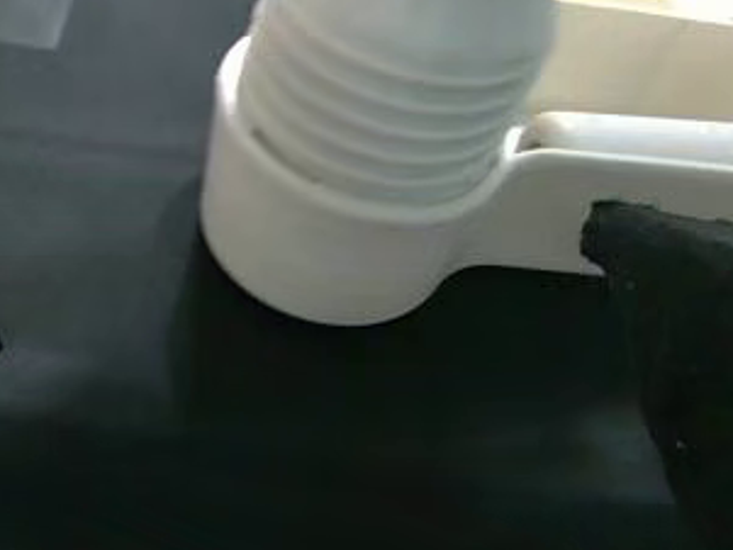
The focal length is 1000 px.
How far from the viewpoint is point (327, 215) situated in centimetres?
17.2

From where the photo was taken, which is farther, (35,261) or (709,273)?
(35,261)

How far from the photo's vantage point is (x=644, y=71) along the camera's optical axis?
241 mm

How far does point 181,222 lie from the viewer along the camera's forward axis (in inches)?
8.20

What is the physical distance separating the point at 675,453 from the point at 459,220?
9.4 centimetres

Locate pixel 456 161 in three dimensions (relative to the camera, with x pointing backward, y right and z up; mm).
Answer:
(-173, 15, 20)

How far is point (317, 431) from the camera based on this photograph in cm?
18.8

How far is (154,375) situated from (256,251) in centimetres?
3.0

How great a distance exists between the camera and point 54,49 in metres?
0.232

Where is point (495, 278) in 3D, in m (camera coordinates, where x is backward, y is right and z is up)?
(-0.222, 0.027, 0.000)

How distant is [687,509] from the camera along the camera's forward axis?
0.092 meters

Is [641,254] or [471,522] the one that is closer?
[641,254]

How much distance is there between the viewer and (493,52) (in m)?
0.159

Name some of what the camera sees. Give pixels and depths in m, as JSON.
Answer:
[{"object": "socket", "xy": [351, 249], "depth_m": 0.180}]

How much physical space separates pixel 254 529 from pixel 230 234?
55mm

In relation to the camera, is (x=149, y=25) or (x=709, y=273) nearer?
(x=709, y=273)

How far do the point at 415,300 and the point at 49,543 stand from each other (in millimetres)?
83

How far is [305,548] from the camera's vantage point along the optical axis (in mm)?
187
